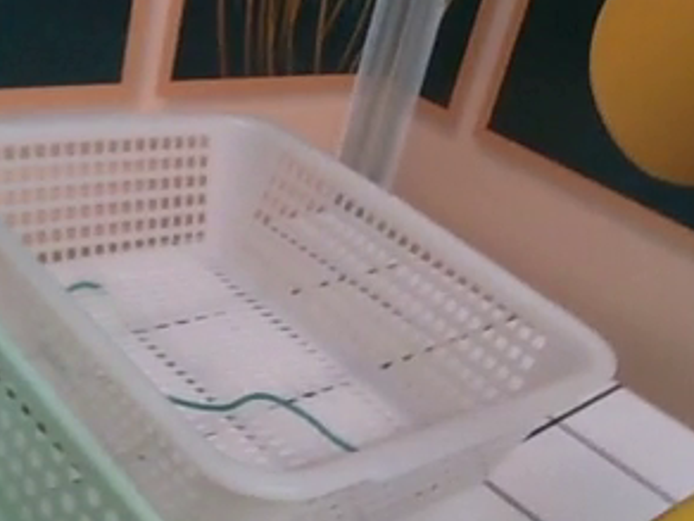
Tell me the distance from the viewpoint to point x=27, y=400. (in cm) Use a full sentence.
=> Point x=27, y=400 has a depth from the camera of 39.2 cm.
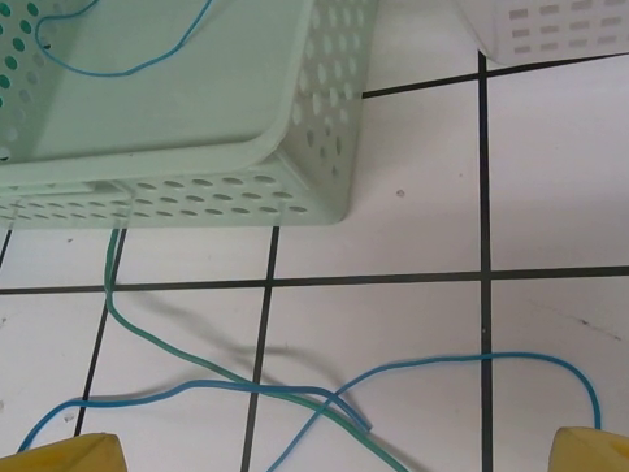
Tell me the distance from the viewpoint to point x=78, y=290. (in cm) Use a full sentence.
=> Point x=78, y=290 has a depth from the camera of 29.4 cm.
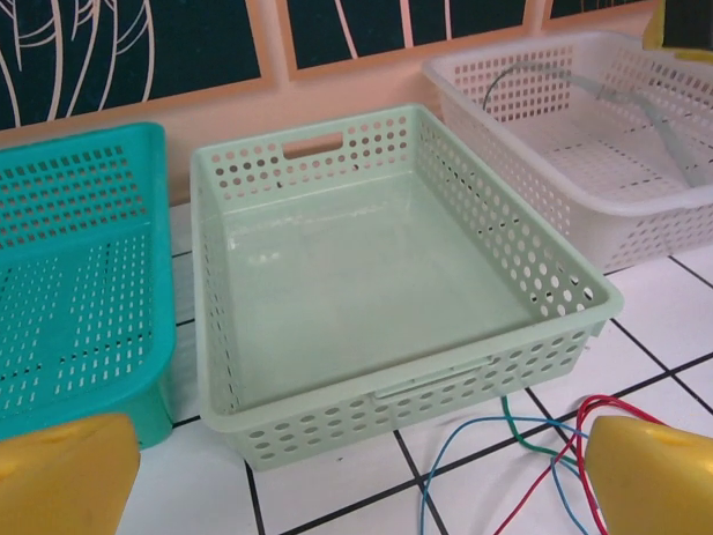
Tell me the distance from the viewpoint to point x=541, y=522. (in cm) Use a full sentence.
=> Point x=541, y=522 has a depth from the camera of 26.0 cm.
